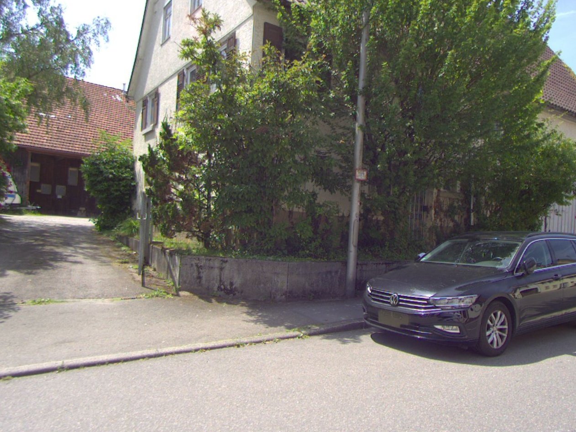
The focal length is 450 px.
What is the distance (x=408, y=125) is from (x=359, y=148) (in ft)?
3.19

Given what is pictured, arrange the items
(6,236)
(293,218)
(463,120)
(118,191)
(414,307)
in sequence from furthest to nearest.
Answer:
(118,191) > (6,236) > (293,218) > (463,120) > (414,307)

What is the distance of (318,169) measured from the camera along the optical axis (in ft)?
30.0

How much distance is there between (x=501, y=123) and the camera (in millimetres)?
9479

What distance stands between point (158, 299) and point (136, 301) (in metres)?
0.39

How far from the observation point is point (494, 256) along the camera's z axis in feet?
26.7

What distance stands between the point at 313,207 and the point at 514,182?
6.48m

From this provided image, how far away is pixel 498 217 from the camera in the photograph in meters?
12.7

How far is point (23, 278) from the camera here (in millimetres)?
7998

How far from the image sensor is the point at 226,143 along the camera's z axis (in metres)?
7.86

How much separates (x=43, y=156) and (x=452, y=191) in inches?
1146

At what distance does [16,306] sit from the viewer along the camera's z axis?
253 inches

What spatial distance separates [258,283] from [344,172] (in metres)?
3.57

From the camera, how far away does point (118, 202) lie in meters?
16.4

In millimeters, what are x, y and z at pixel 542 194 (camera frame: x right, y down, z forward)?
(6446, -526, 11536)

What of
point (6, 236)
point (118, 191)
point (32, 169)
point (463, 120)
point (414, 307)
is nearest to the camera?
point (414, 307)

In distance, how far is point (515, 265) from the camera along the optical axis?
5.99m

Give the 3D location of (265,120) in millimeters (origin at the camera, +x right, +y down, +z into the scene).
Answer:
(-405, -1605, 7910)

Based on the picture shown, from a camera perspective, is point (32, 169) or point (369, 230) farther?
point (32, 169)

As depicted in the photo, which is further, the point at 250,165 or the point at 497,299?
the point at 250,165

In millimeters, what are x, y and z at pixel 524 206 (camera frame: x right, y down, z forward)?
(6193, -245, 11915)

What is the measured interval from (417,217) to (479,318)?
295 inches
